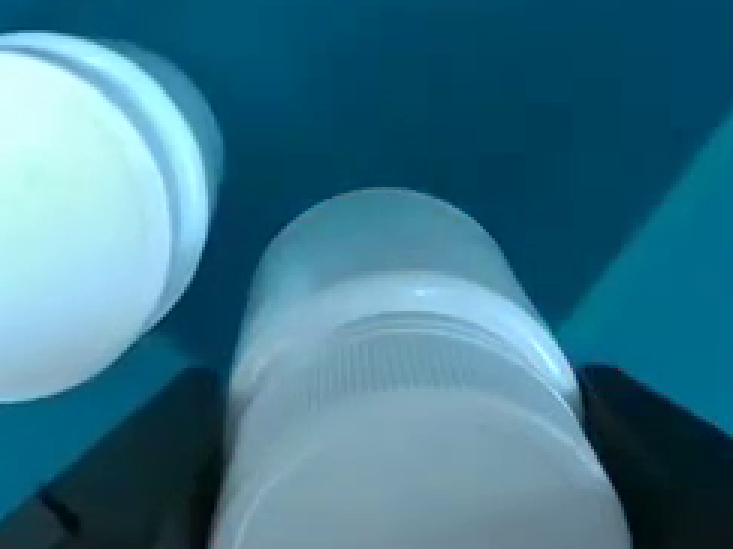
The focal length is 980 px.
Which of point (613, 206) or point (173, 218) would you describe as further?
point (613, 206)

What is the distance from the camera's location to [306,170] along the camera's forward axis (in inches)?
6.62

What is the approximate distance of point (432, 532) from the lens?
0.255 feet

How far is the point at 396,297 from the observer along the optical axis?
9.6 centimetres

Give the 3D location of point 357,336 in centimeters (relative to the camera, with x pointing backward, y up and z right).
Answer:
(-8.9, -0.6, -0.1)

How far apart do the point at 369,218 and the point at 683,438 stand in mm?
56

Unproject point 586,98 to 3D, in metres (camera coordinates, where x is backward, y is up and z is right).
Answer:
(-0.171, 0.031, 0.038)

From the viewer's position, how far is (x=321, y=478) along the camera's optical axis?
76mm

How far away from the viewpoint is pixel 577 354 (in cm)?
17.9

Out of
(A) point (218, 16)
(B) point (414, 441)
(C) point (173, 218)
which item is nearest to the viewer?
(B) point (414, 441)

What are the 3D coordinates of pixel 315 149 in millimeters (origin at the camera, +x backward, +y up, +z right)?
(-168, 21, -9)

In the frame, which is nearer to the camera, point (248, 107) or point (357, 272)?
point (357, 272)

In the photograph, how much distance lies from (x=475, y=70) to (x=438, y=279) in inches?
3.06

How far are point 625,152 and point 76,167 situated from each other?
10.8 centimetres

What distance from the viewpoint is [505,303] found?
0.323ft

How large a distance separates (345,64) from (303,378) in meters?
0.092

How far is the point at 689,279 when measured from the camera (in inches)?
6.86

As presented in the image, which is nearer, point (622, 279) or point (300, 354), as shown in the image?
point (300, 354)

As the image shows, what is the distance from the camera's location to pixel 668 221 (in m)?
0.176

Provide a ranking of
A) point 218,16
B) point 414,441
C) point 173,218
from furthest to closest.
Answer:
point 218,16 → point 173,218 → point 414,441

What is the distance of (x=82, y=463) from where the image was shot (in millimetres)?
81
